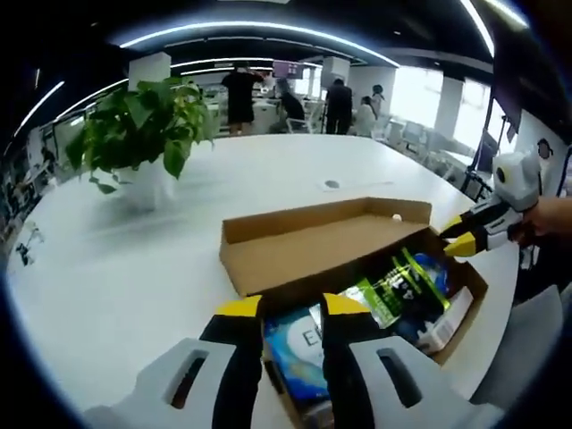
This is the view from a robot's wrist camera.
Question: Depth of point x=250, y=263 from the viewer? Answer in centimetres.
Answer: Around 21.1 cm

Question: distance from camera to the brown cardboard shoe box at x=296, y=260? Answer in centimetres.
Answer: Around 20.9 cm

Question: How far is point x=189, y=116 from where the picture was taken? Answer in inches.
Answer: Around 13.2 in

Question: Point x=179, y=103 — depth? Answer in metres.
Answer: Around 0.306 m

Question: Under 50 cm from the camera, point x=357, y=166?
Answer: No

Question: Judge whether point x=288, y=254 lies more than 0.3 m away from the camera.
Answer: No

